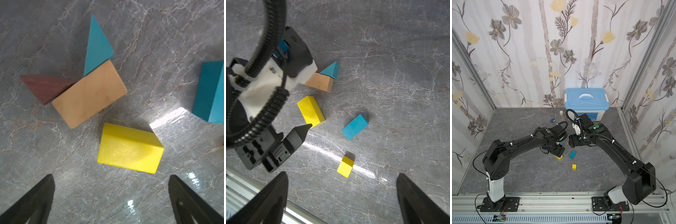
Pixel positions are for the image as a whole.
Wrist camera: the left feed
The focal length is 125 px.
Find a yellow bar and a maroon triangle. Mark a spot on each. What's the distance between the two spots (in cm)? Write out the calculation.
Yellow bar: pixel (129, 148), depth ≈ 11.2 cm
Maroon triangle: pixel (46, 88), depth ≈ 9.8 cm
Offset across the image ≈ 8.3 cm
Depth offset = 11.2 − 9.8 = 1.4 cm
Distance = √(offset across the image² + depth offset²) = √(8.3² + 1.4²) = 8.4 cm
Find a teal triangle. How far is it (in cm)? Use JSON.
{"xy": [97, 46], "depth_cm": 9.0}
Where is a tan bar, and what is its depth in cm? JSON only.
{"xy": [89, 94], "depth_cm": 9.9}
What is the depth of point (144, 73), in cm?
12.3
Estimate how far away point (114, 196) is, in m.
0.168
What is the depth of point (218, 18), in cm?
11.0
